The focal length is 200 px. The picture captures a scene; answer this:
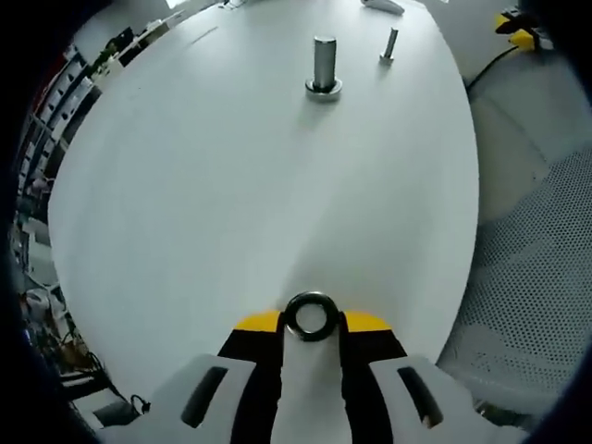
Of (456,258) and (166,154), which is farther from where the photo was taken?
(166,154)

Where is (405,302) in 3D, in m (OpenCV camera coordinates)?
(0.075, 0.060, 0.130)

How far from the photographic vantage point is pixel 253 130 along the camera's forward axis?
0.162 meters

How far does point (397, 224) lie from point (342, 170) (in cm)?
6.1

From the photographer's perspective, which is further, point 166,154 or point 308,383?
point 166,154

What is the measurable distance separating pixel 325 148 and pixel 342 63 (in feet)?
0.481

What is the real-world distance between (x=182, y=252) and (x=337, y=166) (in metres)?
0.149

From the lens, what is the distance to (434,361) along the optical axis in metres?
0.117

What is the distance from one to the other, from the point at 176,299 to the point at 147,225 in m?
0.081

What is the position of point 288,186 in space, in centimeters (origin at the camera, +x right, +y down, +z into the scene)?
(-1.5, -3.1, 15.0)

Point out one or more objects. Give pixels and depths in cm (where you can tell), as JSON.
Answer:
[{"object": "white table", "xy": [231, 185], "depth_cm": 15.2}, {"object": "thick threaded stud", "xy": [324, 67], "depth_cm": 12.5}, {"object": "dark metal washer", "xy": [310, 316], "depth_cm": 13.1}, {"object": "thinner bolt", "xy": [389, 44]}]

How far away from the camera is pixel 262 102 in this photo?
6.70 inches

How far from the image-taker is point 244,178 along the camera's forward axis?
15.3 centimetres

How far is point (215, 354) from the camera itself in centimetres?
12.5

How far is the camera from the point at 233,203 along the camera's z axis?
149 millimetres

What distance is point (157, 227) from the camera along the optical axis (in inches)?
5.83

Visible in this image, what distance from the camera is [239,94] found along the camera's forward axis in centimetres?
17.5

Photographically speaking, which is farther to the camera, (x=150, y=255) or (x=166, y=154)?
(x=166, y=154)
